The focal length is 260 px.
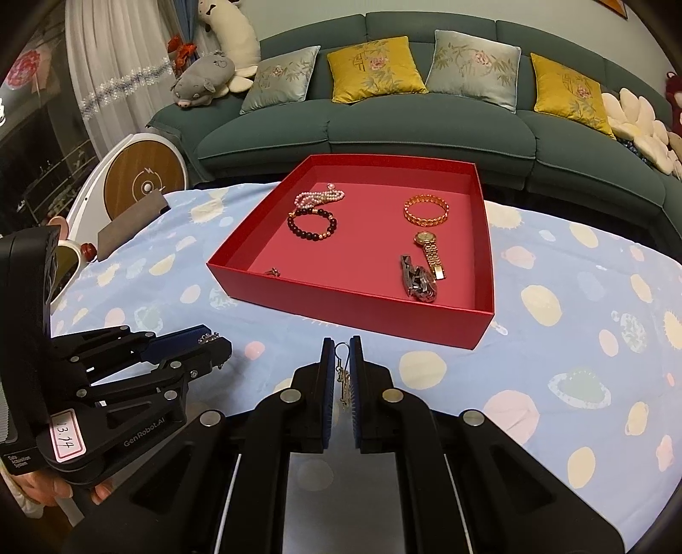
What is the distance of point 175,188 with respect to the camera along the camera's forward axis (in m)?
1.040

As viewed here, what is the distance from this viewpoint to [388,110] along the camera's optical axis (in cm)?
76.8

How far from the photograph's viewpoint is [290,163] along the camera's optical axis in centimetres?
93.9

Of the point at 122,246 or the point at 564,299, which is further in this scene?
the point at 122,246

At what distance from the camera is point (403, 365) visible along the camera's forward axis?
0.600ft

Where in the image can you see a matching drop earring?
(342, 375)

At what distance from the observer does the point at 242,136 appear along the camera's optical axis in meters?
0.933

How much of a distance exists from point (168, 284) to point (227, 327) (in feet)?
0.448

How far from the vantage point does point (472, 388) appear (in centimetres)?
15.9

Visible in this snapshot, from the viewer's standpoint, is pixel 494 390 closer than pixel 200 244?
Yes

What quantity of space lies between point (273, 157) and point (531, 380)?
40.69 inches

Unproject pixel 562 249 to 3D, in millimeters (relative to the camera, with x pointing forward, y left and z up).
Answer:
(228, -263, 32)

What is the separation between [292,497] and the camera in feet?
0.409

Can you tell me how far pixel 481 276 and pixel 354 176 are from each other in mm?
244

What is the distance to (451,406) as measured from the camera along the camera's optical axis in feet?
0.505

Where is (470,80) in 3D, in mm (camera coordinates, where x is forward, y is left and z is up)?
(768, -542, 822)

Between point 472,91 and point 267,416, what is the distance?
1.237 meters

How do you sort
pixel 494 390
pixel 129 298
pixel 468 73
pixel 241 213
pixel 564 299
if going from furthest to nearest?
pixel 468 73 > pixel 241 213 > pixel 129 298 > pixel 564 299 > pixel 494 390
